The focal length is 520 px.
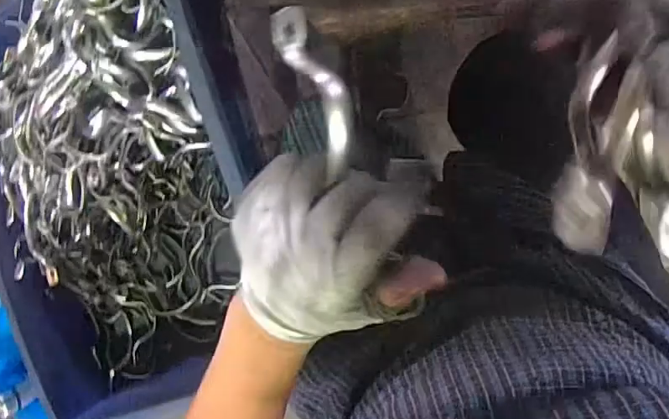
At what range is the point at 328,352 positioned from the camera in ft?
1.451

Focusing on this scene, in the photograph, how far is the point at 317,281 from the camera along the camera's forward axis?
220mm

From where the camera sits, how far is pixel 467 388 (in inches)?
12.62

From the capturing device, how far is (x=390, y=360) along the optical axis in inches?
16.11

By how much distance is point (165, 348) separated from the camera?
0.627 metres

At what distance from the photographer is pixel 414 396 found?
34.9 cm

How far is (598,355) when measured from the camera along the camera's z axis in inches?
12.57
